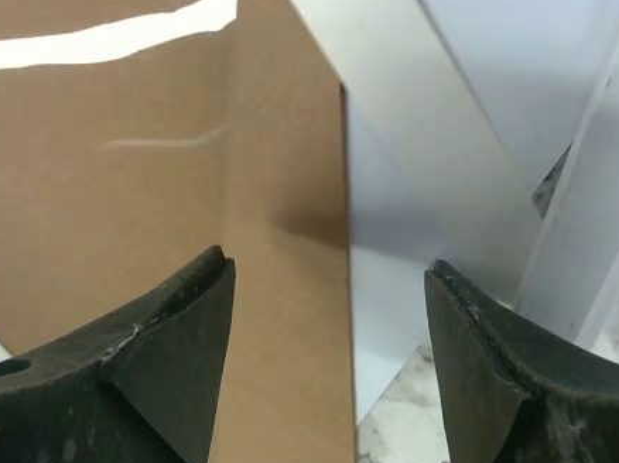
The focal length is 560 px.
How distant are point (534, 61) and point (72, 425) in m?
0.10

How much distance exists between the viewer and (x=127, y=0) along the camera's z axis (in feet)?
0.48

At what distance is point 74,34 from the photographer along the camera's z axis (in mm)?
162

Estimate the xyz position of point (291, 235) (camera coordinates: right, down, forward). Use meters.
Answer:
(-0.005, 0.001, 0.168)

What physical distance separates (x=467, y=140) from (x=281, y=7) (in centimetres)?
5.4

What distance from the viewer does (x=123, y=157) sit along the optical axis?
0.18 metres

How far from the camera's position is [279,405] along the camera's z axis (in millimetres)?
221

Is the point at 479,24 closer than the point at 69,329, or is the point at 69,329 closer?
the point at 479,24

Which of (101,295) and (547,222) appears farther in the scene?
(101,295)

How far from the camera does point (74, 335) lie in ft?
0.33

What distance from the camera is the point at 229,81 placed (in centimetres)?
14.7

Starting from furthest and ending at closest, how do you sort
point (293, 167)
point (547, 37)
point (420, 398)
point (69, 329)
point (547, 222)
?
point (69, 329) → point (420, 398) → point (293, 167) → point (547, 222) → point (547, 37)

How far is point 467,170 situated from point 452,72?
0.02 m

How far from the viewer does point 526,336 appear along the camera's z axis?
9.1cm

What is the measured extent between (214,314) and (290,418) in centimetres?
9.9

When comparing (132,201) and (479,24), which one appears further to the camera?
(132,201)

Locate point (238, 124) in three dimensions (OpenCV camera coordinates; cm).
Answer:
(-2.0, -3.0, 15.4)

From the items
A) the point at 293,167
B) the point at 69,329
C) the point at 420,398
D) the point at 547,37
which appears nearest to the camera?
the point at 547,37

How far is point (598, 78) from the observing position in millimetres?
106

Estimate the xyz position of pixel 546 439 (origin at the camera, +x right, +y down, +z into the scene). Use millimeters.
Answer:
(26, 23, 60)

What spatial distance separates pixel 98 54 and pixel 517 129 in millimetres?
120

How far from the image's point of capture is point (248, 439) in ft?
0.81

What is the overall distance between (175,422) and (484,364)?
0.199 ft
